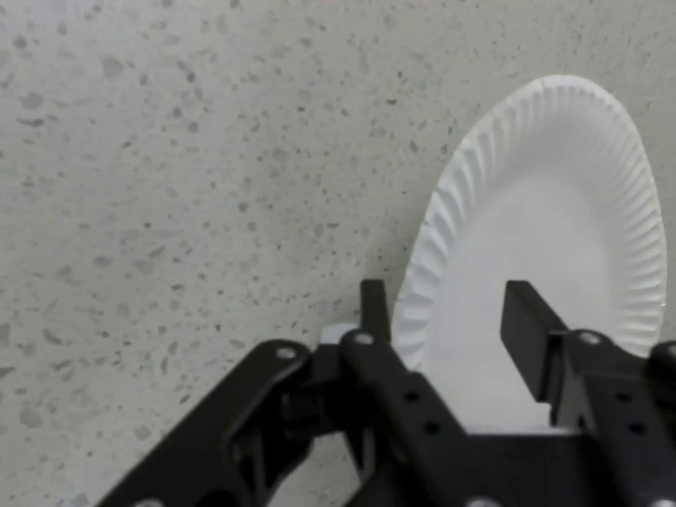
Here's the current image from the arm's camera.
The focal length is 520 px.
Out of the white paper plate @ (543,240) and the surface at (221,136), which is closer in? the surface at (221,136)
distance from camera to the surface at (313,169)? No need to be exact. 16 centimeters
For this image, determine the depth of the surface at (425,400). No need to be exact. 10 centimeters
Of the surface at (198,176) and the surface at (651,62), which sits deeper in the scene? the surface at (651,62)
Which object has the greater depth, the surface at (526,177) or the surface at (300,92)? the surface at (526,177)
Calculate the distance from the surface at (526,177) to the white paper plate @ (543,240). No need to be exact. 3 centimeters
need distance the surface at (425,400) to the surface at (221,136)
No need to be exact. 9 centimeters
